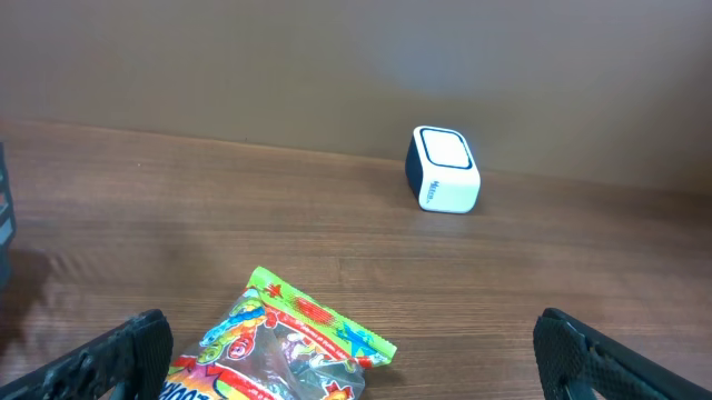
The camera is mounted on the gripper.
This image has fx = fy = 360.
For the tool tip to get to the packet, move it 51 mm left, 142 mm down and 116 mm forward.
